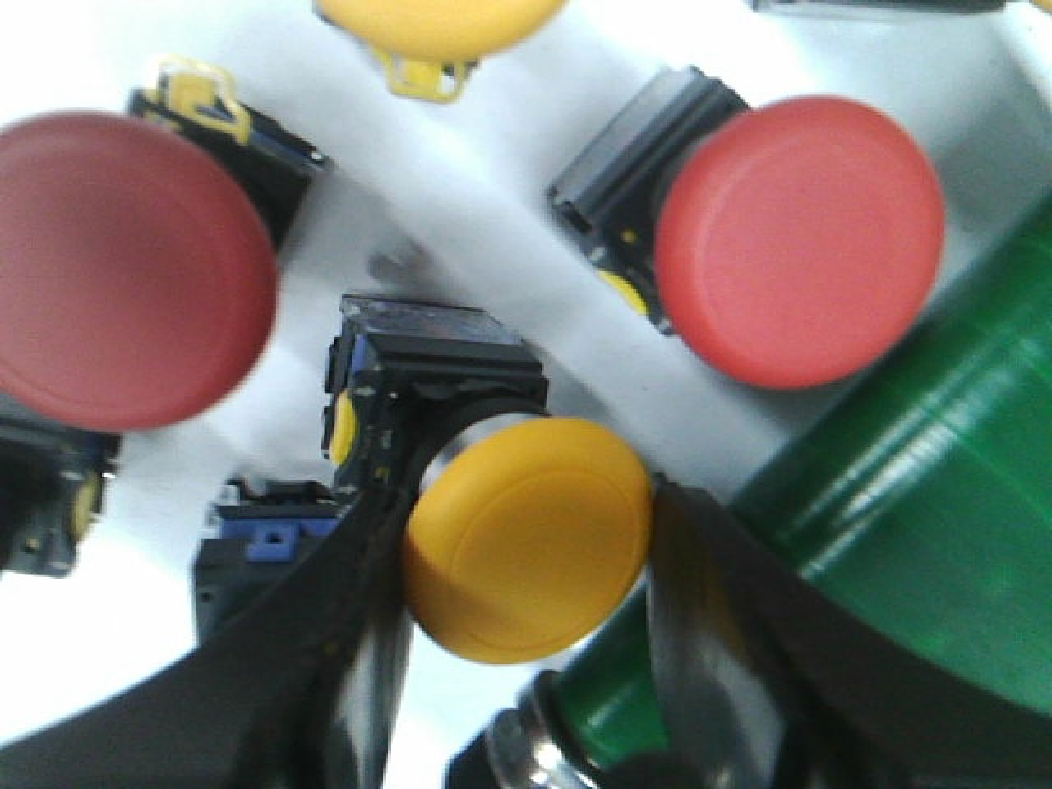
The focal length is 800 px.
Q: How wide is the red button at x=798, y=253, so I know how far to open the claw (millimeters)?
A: 38 millimeters
